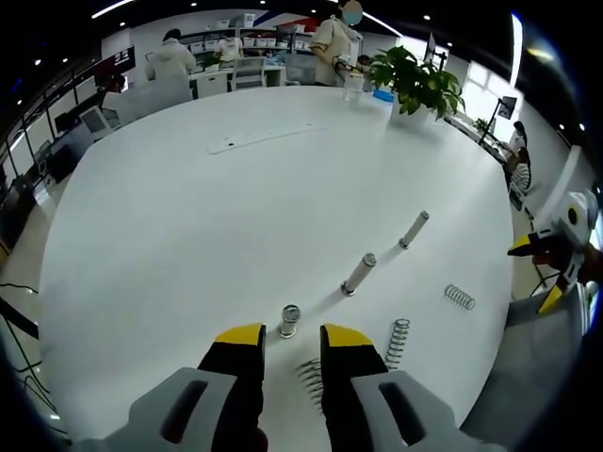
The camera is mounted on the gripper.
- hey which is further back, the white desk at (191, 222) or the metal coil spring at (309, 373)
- The white desk
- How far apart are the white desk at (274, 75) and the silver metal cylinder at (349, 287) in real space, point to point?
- 329.2 cm
